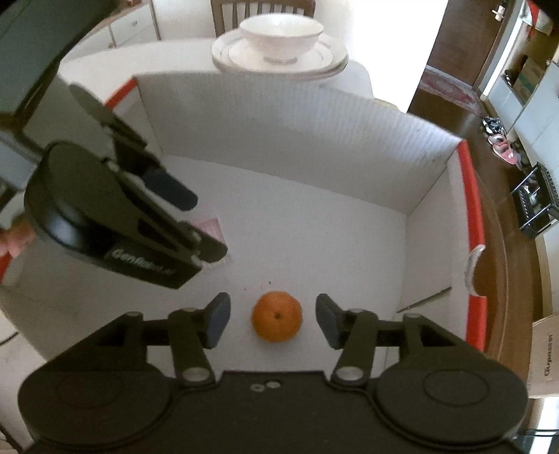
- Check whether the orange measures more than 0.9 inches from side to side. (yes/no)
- Yes
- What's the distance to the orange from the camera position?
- 7 inches
